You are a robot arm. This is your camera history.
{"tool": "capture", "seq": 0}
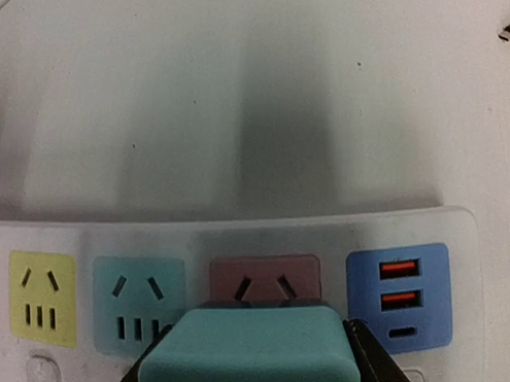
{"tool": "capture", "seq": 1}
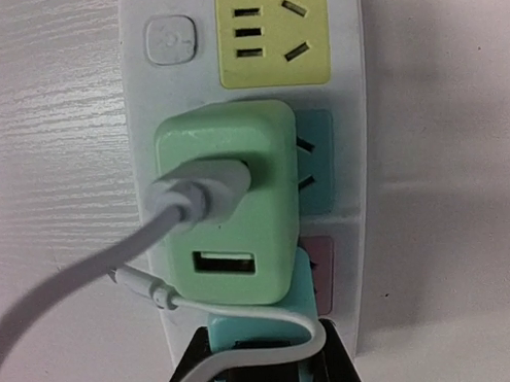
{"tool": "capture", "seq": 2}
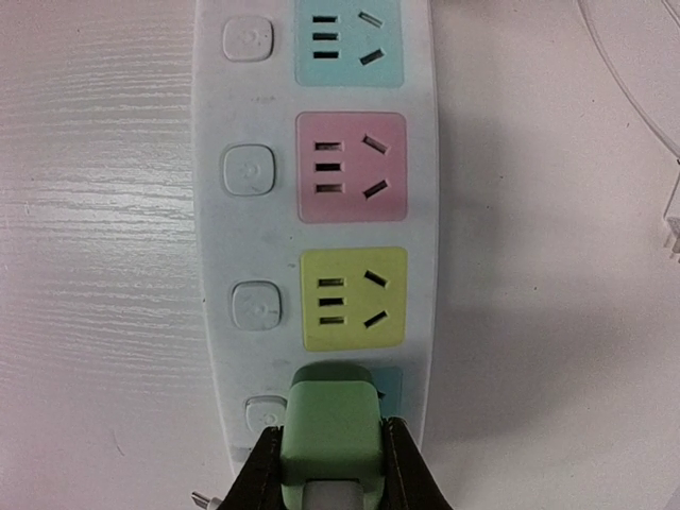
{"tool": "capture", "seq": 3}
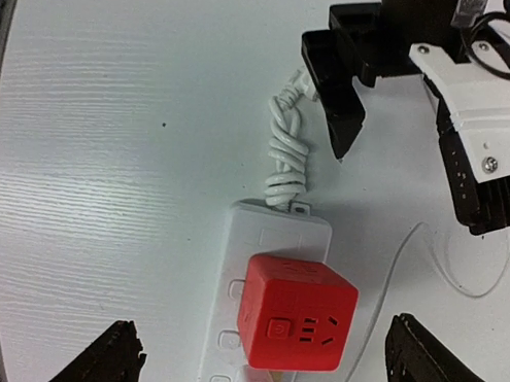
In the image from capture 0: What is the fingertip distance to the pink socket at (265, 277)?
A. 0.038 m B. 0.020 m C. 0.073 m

B. 0.020 m

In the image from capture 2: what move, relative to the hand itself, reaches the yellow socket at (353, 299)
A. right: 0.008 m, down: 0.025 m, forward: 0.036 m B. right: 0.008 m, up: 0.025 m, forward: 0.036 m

B. right: 0.008 m, up: 0.025 m, forward: 0.036 m

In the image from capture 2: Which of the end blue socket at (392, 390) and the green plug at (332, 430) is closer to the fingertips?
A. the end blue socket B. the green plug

B. the green plug

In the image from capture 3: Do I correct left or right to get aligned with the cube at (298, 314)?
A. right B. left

A. right

